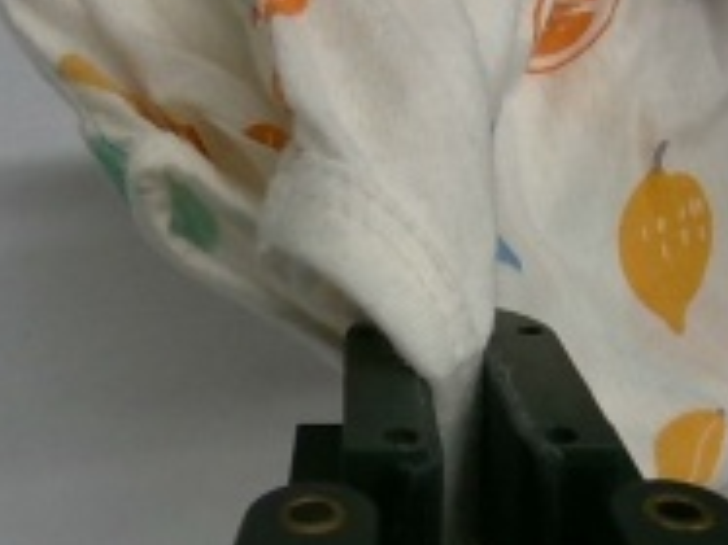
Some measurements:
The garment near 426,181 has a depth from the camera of 9 cm.
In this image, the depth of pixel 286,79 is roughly 9 cm.
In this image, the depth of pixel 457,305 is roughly 10 cm.
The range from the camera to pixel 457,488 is 9 cm.
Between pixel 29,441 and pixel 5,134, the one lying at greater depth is pixel 5,134.
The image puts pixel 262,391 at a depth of 20 cm.
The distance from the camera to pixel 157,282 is 20 cm.
